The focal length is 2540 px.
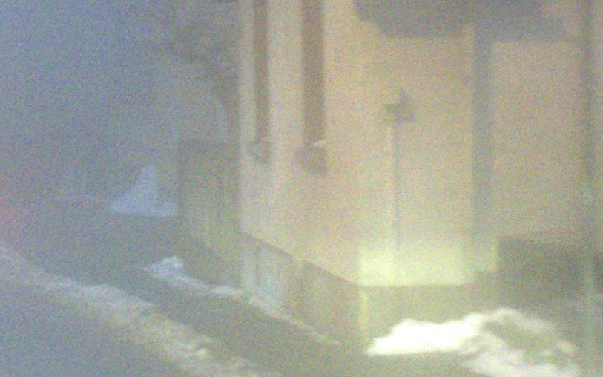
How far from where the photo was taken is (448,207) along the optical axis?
54.3 feet

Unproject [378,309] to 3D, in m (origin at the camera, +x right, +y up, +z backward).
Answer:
(0.50, -0.78, -16.51)

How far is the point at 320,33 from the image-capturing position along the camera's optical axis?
1919cm

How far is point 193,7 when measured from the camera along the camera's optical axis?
25691mm

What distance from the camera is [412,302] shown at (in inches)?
651

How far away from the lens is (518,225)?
54.4ft

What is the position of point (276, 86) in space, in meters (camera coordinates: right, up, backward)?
(-0.23, 0.91, -22.79)

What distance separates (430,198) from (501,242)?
1.76ft

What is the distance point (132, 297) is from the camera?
917 inches

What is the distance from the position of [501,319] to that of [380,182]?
3.83 feet

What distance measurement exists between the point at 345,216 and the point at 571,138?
6.29 ft

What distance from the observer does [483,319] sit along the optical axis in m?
16.5

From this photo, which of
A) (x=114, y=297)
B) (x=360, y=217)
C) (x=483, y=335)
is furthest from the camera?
(x=114, y=297)

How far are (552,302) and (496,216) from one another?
2.41ft

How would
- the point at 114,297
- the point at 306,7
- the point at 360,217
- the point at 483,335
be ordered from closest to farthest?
the point at 483,335 < the point at 360,217 < the point at 306,7 < the point at 114,297

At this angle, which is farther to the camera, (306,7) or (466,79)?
(306,7)

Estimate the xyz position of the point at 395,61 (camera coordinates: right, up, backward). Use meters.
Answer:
(0.61, 0.81, -16.47)

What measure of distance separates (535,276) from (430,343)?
799 millimetres

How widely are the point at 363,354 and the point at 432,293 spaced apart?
752 millimetres

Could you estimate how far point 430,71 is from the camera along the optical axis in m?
16.5

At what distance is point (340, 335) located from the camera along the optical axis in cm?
1800

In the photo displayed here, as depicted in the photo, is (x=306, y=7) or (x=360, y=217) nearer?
(x=360, y=217)

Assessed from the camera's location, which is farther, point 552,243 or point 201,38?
point 201,38
